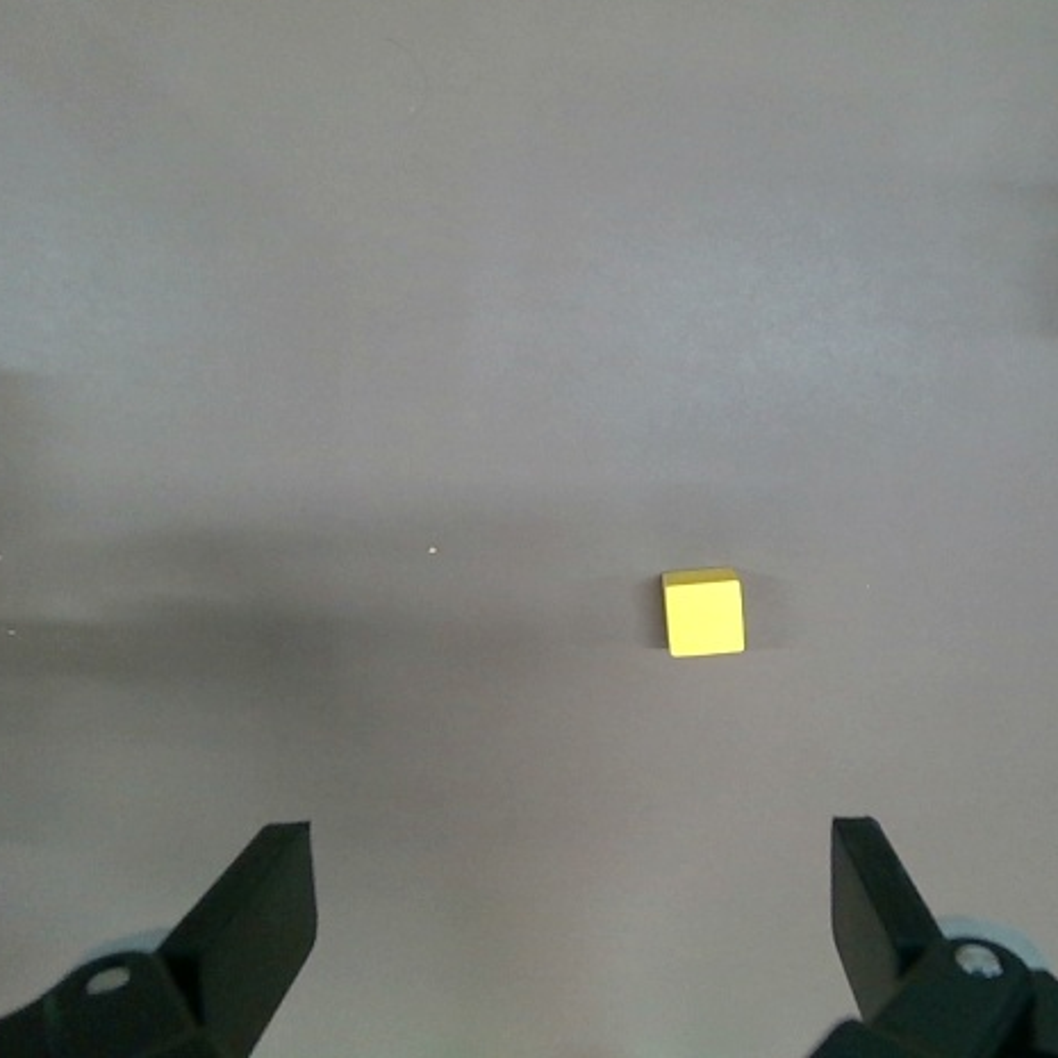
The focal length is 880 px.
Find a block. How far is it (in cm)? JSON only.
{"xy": [704, 617], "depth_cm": 58.4}
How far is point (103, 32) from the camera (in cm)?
58.1
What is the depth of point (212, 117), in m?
0.588
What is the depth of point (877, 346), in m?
0.609
